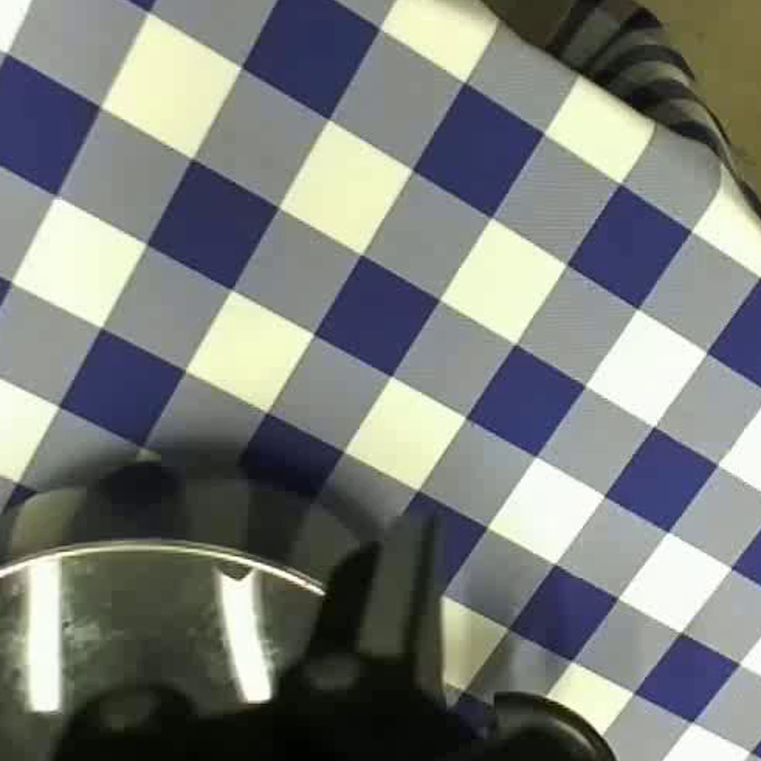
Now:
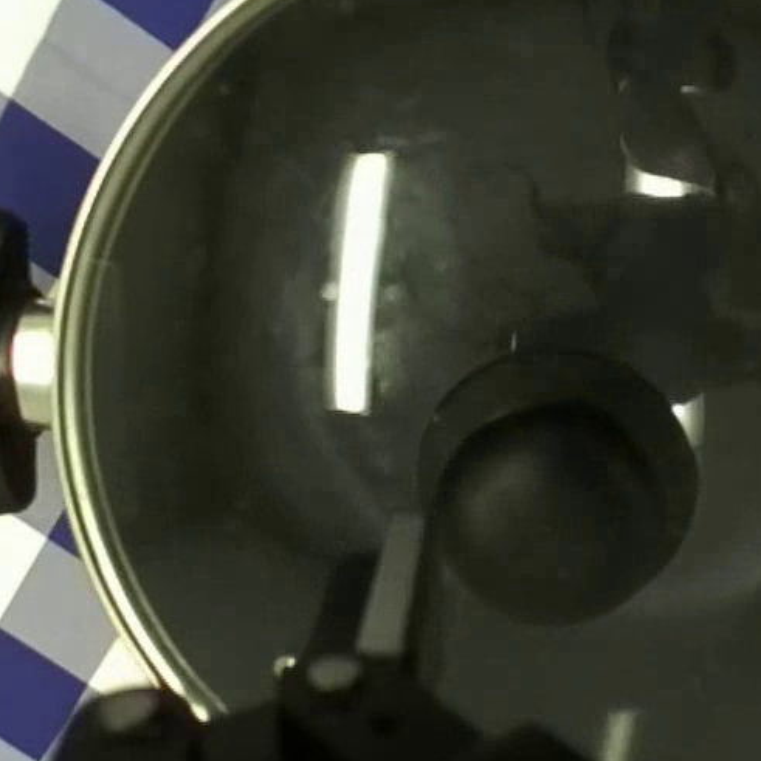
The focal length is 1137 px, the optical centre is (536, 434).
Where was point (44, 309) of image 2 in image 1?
out of view
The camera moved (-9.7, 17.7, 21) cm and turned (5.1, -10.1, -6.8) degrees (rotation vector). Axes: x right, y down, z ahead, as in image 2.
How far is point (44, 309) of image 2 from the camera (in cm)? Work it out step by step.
Same point in image 1: out of view, so can't triangulate
Depth by eye: about 29.2 cm
